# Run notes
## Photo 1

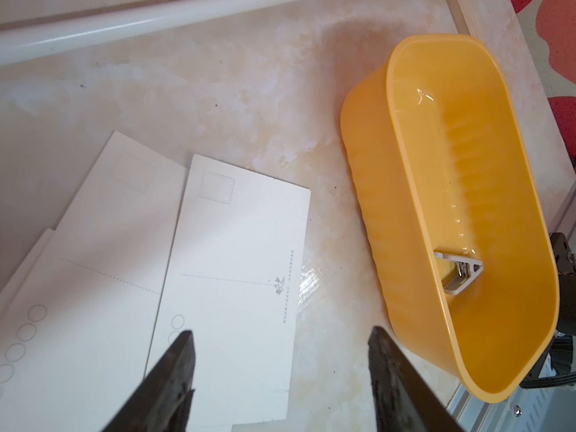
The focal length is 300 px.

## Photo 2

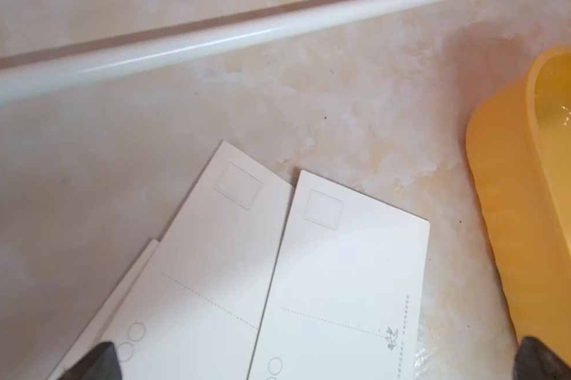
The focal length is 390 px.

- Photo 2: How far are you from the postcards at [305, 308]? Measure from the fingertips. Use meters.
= 0.114
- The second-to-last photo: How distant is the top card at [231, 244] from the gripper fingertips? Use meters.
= 0.104
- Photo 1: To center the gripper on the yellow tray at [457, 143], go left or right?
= right
